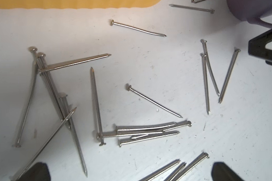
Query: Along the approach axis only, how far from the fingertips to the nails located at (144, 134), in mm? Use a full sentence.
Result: The remaining forward travel before the fingers are even with the nails located at (144, 134) is 76 millimetres.
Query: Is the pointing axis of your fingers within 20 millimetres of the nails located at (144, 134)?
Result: no
